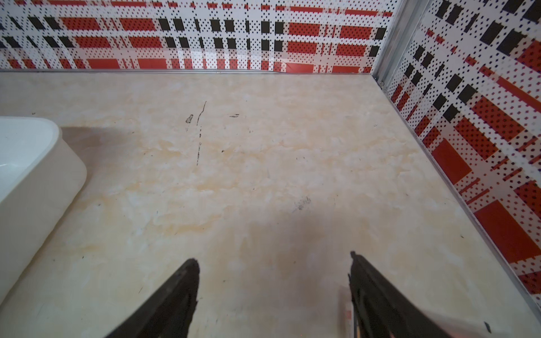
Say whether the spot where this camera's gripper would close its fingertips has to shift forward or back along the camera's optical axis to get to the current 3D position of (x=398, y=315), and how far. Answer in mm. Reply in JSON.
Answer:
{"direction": "back", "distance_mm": 34}

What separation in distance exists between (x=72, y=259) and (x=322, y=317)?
0.819ft

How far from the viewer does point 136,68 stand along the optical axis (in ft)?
1.511

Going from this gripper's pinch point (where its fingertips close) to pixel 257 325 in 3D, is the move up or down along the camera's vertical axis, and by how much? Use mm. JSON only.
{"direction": "down", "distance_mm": 78}

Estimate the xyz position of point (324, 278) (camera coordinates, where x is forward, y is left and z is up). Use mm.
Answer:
(183, -50, -103)

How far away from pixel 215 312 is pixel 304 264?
8.9cm

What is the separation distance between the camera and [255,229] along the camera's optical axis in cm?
21.1

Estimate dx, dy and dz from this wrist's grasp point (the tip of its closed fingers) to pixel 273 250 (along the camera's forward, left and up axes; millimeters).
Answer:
(103, -2, -34)

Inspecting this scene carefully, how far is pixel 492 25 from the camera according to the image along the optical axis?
24.5cm

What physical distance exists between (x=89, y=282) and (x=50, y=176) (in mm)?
106

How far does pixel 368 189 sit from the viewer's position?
0.800 feet

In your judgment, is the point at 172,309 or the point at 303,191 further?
the point at 303,191

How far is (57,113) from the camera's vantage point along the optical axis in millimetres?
330

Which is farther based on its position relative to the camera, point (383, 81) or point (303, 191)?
point (383, 81)

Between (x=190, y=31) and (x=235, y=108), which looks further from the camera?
(x=190, y=31)

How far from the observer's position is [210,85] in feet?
1.272

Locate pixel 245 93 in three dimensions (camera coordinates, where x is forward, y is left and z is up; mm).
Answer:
(370, 52, 130)

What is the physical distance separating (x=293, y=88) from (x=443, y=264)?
333mm

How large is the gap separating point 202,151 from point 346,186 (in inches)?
8.12

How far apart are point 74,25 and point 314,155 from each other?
557 millimetres

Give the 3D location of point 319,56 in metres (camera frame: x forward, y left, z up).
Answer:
(0.431, -0.106, 0.229)

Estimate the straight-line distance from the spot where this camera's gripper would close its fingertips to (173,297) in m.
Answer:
0.043

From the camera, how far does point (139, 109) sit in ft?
1.100

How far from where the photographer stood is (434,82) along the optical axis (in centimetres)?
32.4

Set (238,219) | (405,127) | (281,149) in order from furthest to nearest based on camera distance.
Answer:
(405,127), (281,149), (238,219)

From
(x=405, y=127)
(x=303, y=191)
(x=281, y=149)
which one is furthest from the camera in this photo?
(x=405, y=127)

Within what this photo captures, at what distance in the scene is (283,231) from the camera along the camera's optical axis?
20.9 centimetres
